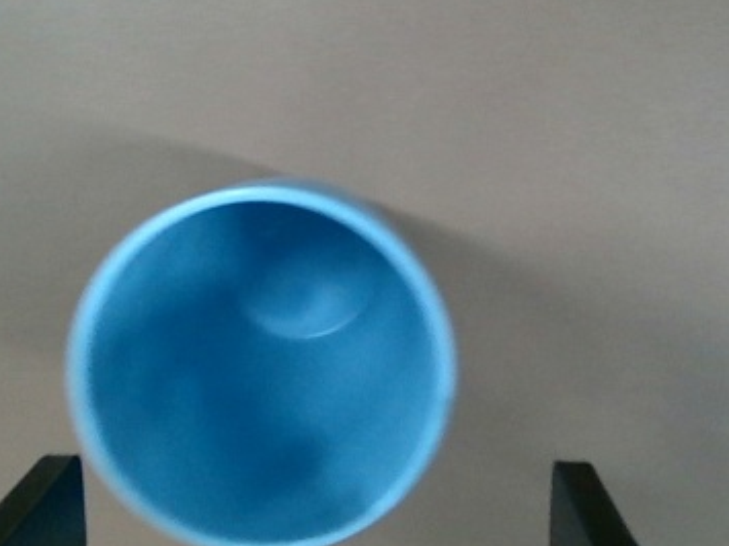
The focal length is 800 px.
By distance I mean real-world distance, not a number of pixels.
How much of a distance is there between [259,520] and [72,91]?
0.151 m

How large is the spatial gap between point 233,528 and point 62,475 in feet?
0.147

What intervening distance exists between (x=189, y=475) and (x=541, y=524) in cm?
14.0

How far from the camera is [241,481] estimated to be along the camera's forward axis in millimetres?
197

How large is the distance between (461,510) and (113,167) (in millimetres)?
163

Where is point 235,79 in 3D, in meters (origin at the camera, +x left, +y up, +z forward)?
(0.042, 0.063, 0.252)

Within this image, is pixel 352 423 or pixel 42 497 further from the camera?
pixel 352 423

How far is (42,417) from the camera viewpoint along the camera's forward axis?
0.897ft

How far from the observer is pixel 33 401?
10.73 inches

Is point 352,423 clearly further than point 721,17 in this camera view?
No

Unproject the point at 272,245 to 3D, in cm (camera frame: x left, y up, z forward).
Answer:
(3.0, 0.9, 25.8)

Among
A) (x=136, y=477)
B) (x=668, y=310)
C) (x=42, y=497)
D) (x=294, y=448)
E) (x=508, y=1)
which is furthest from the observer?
(x=668, y=310)

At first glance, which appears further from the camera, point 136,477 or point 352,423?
point 352,423

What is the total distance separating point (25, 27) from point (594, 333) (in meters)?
0.211

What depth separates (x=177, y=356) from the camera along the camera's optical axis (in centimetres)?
22.1

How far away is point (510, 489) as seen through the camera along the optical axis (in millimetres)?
277

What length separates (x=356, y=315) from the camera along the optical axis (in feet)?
0.859

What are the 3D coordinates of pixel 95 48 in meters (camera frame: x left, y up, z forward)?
(0.086, 0.072, 0.250)

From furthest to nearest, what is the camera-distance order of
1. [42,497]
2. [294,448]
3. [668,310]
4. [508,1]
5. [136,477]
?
[668,310] > [508,1] > [294,448] > [136,477] > [42,497]

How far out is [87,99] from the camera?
0.253 metres

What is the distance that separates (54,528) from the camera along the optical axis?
14.3cm

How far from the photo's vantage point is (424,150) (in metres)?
0.257

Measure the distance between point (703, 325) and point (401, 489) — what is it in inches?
5.67
